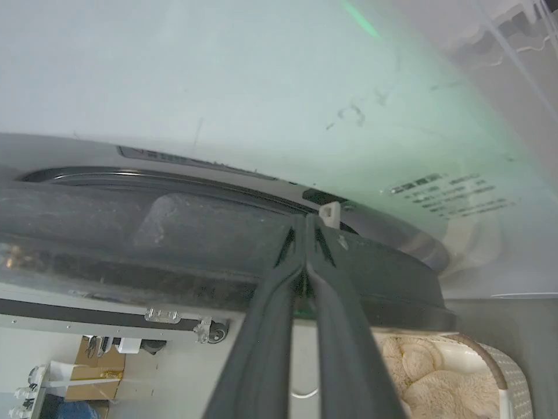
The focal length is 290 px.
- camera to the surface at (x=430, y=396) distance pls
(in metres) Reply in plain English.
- Along the camera's viewing axis, the surface at (x=430, y=396) is 0.428 m out.
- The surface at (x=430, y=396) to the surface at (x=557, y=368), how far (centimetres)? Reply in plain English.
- The distance separating the surface at (x=430, y=396) and the surface at (x=557, y=368) is roughly 18.9 cm.
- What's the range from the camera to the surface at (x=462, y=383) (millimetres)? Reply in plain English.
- The estimated depth of the surface at (x=462, y=383) from the camera is 429 mm.
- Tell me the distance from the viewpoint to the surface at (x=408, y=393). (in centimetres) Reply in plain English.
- The surface at (x=408, y=393) appears at a camera distance of 44.4 cm.
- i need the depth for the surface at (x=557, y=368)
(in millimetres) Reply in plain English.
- The surface at (x=557, y=368) sits 382 mm from the camera.
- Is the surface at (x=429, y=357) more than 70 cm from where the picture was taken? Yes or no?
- No.
